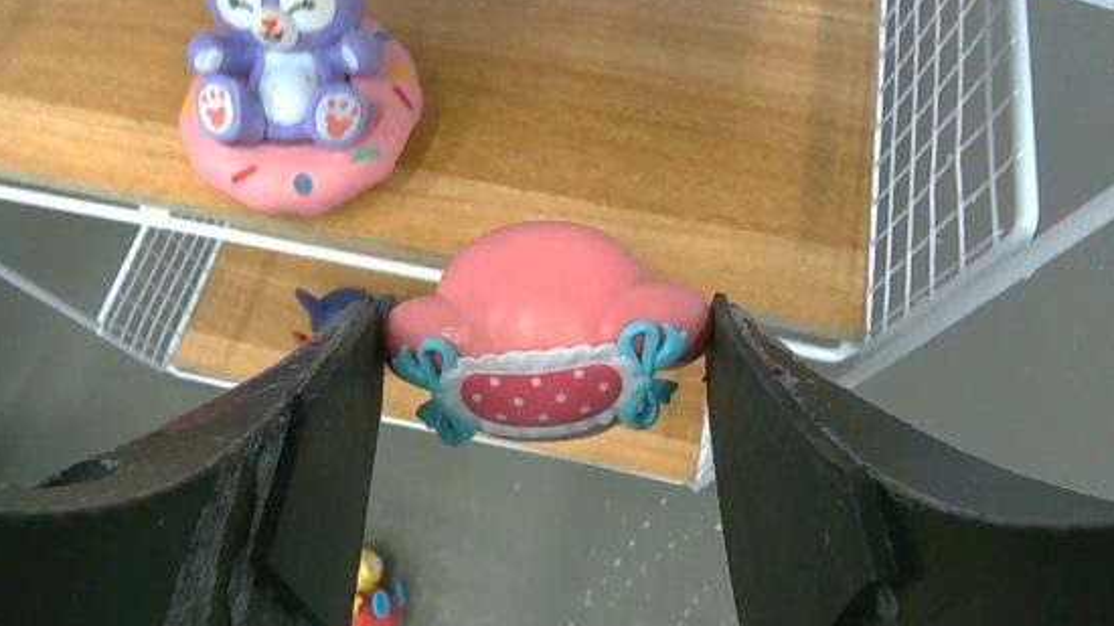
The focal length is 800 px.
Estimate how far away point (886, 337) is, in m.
0.189
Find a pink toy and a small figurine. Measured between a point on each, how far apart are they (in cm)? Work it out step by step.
Pink toy: at (541, 341), depth ≈ 13.0 cm
Small figurine: at (379, 608), depth ≈ 36.7 cm
Gap in the image plane ≈ 18.4 cm
Depth gap = 36.7 - 13.0 = 23.7 cm
Distance = √(gap in the image plane² + depth gap²) = √(18.4² + 23.7²) = 30.0 cm
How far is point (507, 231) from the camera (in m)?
0.145
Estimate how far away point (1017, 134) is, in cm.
14.3
